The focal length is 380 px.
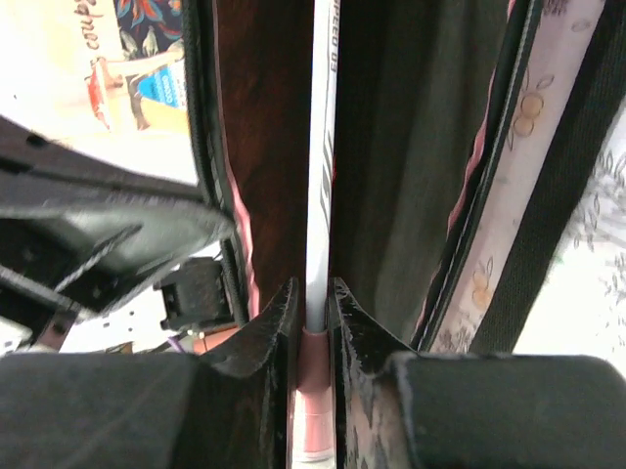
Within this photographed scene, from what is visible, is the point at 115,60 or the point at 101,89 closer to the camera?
the point at 101,89

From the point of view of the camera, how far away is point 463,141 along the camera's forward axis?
6.36 inches

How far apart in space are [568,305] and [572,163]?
5.4 cm

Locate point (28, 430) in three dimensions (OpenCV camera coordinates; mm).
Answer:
(-23, 15, 30)

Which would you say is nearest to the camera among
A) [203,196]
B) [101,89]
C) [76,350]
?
[203,196]

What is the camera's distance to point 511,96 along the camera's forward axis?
139 millimetres

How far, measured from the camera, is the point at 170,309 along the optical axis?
0.433 metres

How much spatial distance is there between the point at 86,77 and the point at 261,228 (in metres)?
0.337

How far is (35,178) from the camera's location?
0.447 feet

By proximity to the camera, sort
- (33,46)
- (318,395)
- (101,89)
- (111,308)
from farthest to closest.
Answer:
(33,46)
(101,89)
(111,308)
(318,395)

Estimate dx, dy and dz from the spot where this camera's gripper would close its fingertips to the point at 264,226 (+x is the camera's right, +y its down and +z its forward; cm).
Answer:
(-2.0, -2.5, 1.2)

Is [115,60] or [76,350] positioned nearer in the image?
[115,60]

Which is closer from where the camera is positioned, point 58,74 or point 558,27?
point 558,27

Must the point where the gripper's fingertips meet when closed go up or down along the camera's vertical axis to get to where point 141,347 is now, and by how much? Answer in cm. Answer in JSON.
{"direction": "down", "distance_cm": 10.2}

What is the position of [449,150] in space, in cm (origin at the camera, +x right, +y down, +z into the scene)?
(5.9, -3.9, 17.0)

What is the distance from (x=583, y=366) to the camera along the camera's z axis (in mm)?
33

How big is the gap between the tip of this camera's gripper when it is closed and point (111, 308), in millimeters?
91

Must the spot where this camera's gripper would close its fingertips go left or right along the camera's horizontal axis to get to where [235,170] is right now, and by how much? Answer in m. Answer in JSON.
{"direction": "left", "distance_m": 0.028}

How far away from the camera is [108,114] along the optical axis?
1.060ft

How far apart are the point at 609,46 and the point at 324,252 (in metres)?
0.105

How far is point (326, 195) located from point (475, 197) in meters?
0.077

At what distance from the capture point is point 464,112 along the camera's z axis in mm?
159

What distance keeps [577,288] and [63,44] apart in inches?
17.10

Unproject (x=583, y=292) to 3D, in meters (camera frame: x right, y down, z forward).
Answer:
(0.098, 0.020, 0.139)

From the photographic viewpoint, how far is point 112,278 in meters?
0.170

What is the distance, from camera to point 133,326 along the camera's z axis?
0.425 m
